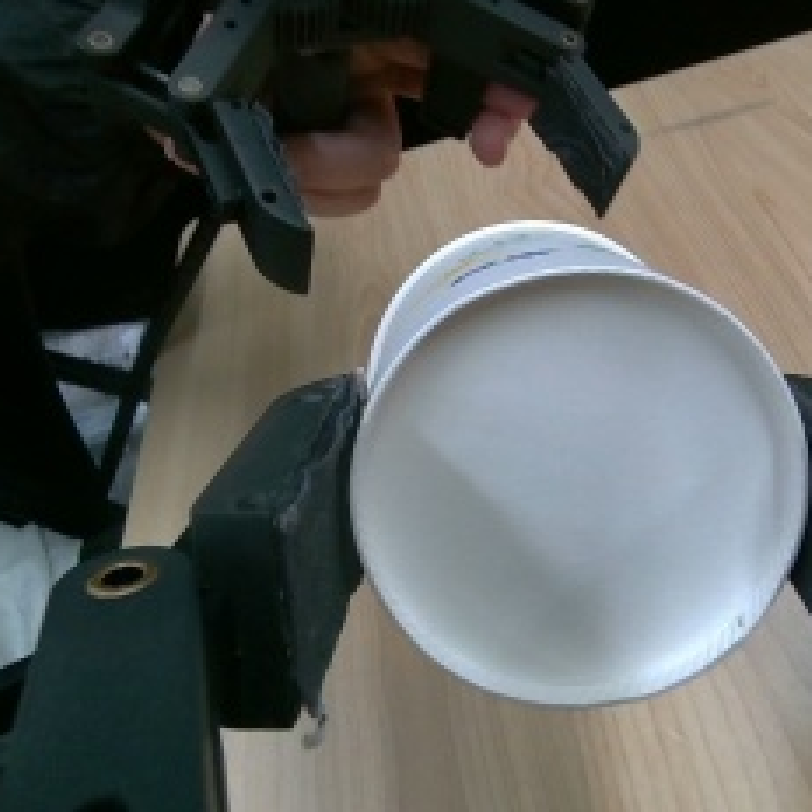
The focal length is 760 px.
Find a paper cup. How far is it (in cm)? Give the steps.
Location: (582, 446)
Opposite edges: (451, 671), (680, 286)
Apparent size = √((680 − 451)² + (671 − 286)²) = 448 px
Real size ≈ 5.0 cm
Depth = focal length × real size / apparent size = 760 × 5.0 / 448 = 8.5 cm
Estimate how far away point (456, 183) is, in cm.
48.5
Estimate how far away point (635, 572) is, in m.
0.088
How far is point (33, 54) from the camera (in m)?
0.271
